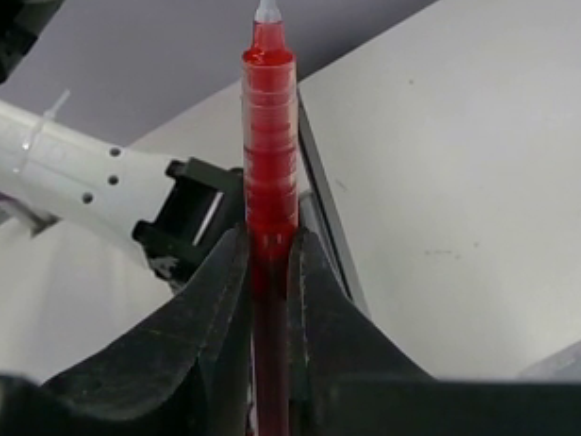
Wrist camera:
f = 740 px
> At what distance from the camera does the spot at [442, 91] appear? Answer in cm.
It's about 61.6 cm away.
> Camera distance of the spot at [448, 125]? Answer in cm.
Depth: 59.2 cm.
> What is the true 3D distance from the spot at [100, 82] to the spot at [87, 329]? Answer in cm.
Straight line: 24.5 cm.
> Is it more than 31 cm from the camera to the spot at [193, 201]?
yes
